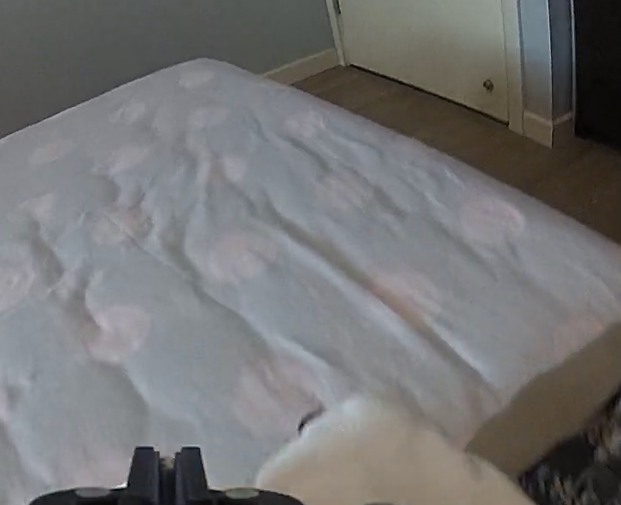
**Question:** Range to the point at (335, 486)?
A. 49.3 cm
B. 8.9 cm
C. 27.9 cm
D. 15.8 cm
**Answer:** C

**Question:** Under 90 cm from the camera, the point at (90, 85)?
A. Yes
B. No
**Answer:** B

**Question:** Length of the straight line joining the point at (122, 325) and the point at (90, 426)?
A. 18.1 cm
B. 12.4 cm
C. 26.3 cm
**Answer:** B

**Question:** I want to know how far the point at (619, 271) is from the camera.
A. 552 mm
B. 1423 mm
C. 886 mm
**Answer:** A

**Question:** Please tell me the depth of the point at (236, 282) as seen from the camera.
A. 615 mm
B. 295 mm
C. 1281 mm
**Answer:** A

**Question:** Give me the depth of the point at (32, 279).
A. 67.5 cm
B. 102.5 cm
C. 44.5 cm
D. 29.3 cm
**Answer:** A

